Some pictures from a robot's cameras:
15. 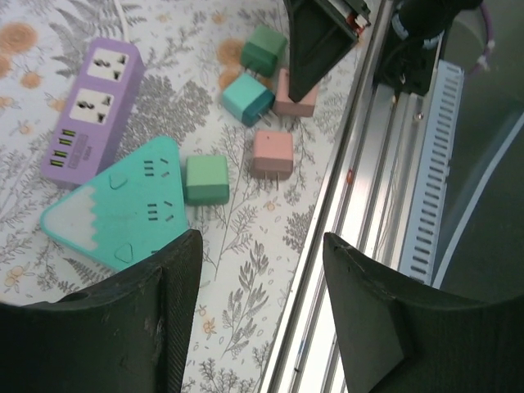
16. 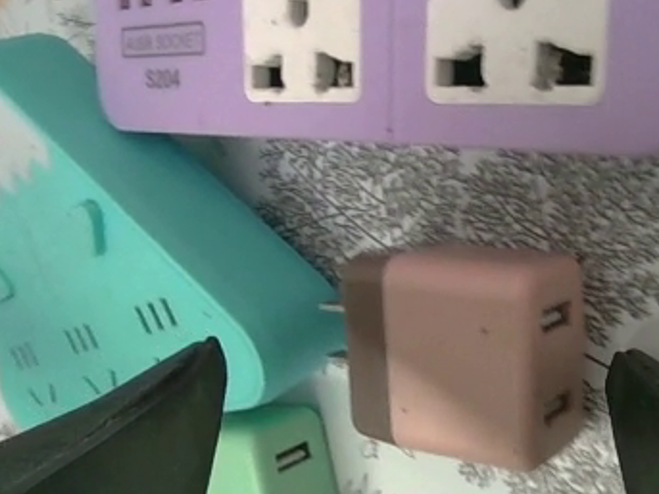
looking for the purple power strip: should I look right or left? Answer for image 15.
Left.
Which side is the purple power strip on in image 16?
Right.
